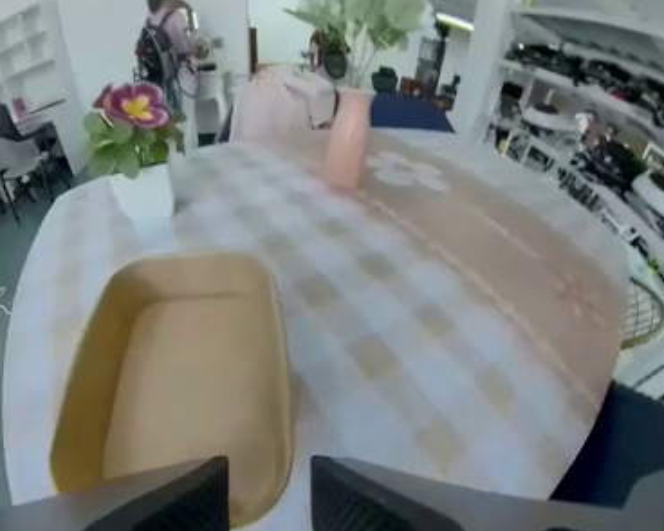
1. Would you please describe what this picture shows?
An empty tan tray, a small potted flower and a pink vase with leafy stems sit on a cloth-covered table, with gripper fingers at the bottom edge and a person and shelves in the background.
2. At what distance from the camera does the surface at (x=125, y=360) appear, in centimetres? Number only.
14.9
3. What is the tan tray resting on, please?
A table covered with a cloth
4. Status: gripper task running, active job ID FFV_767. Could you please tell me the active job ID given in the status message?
FFV_767
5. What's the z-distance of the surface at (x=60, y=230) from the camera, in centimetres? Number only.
25.0
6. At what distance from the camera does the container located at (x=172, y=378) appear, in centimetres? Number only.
14.1
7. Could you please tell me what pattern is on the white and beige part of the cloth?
A checked (gingham) pattern
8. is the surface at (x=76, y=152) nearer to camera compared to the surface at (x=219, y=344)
nope
